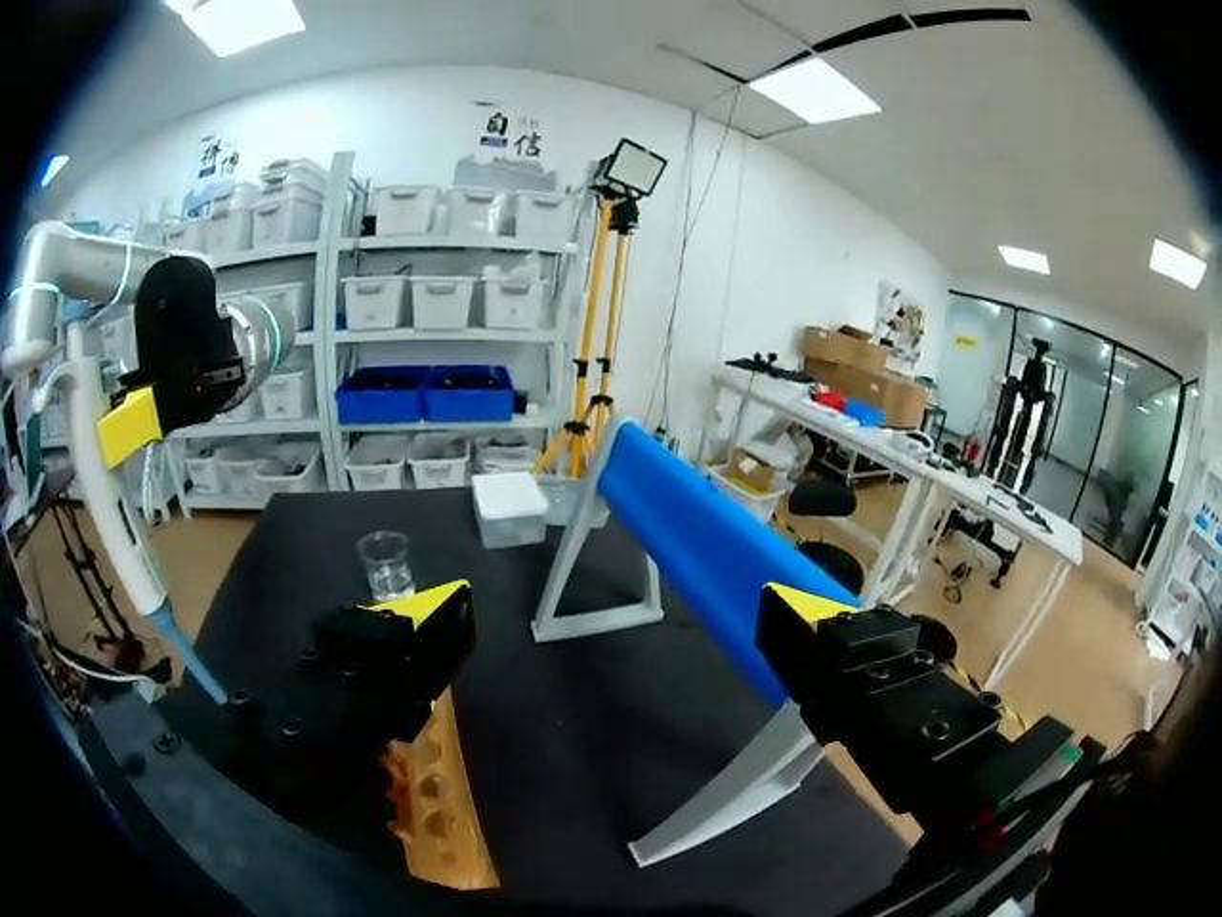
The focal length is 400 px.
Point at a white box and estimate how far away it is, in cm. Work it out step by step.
Position in the image: (512, 509)
Endpoints: (474, 513), (548, 505)
Span in pixels = sqrt((548 - 474)**2 + (513 - 505)**2) = 74 px
Real span ~ 11.4 cm
Depth = focal length * real span / span in pixels = 400 * 11.4 / 74 = 61.6 cm
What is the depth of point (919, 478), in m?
1.30
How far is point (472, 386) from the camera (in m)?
1.98
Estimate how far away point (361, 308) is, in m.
1.39
